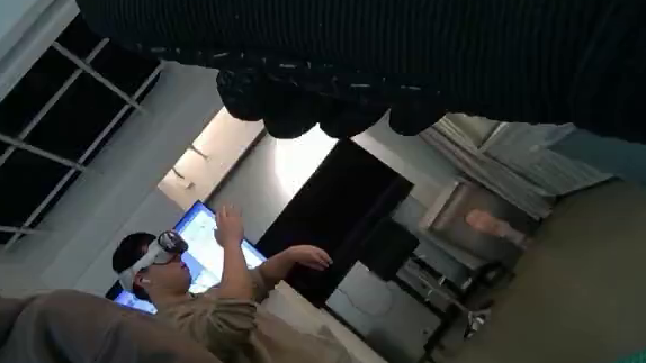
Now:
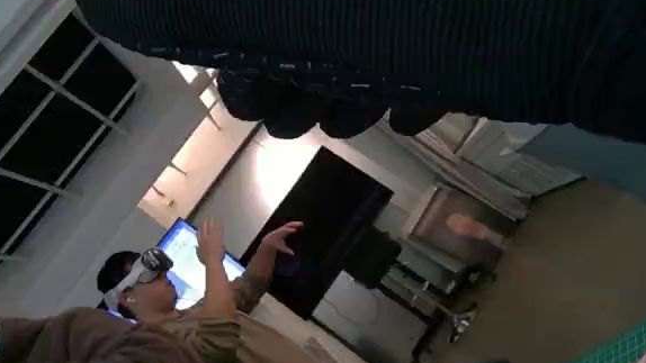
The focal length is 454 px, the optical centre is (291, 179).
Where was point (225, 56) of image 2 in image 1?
on the gripper
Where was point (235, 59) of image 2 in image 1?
on the gripper
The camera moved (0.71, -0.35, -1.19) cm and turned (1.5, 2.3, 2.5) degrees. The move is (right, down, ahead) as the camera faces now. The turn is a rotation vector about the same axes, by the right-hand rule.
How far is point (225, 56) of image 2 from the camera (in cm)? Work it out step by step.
In image 1: it moves with the camera, so can't triangulate
Depth by eye ≈ 8.0 cm
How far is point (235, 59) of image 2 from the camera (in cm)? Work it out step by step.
In image 1: it moves with the camera, so can't triangulate
Depth by eye ≈ 7.9 cm
